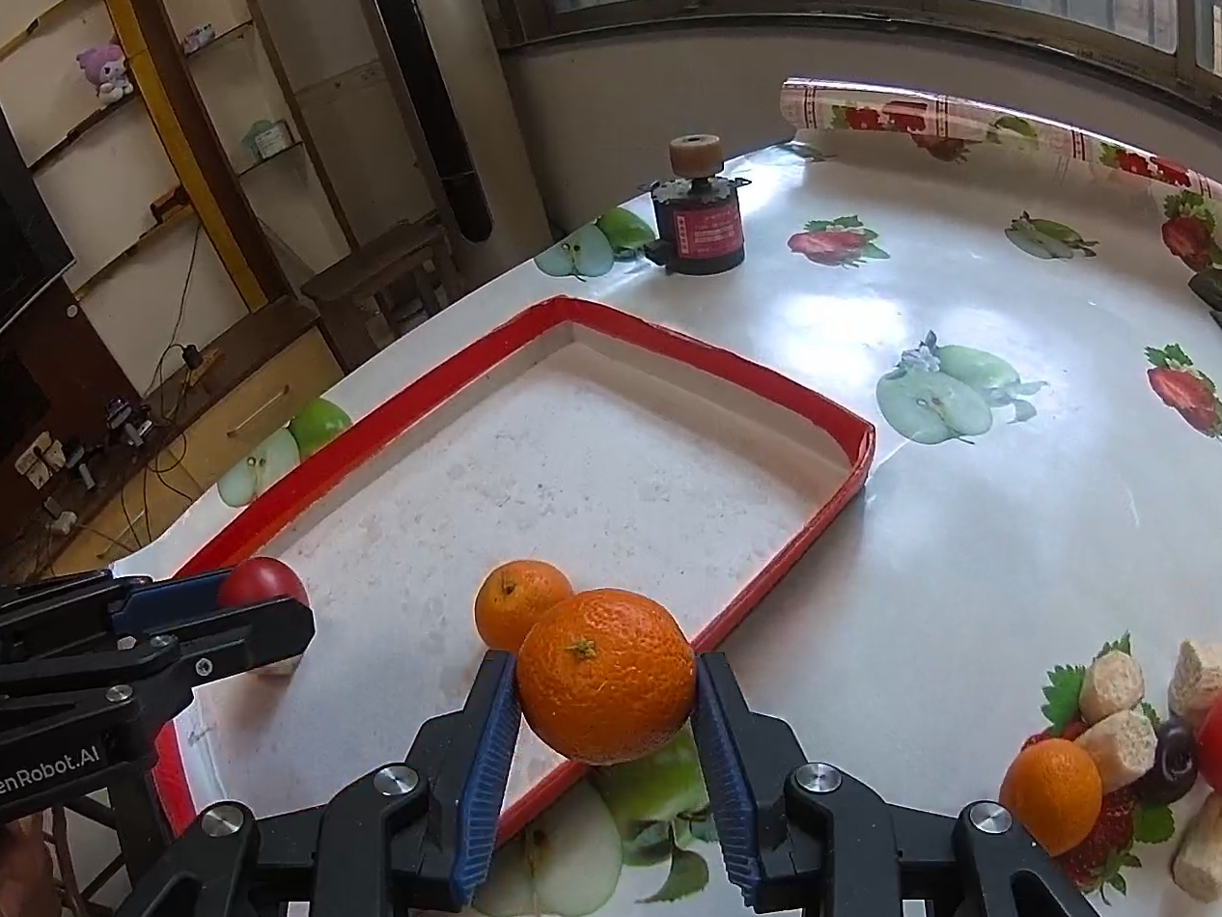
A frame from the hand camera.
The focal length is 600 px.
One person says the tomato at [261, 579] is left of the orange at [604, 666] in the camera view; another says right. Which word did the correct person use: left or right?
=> left
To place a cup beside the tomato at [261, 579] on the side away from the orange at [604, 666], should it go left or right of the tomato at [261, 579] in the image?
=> left
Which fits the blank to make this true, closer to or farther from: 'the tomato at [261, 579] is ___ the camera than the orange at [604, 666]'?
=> farther from
